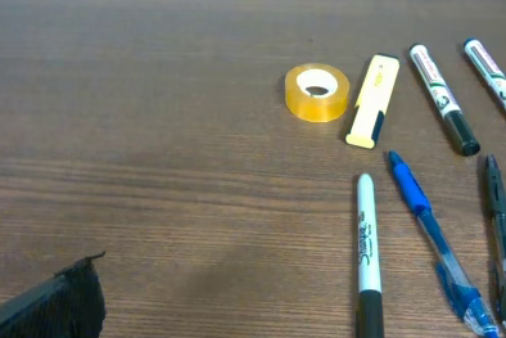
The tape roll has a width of 50 mm.
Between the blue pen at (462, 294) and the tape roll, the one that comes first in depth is the blue pen.
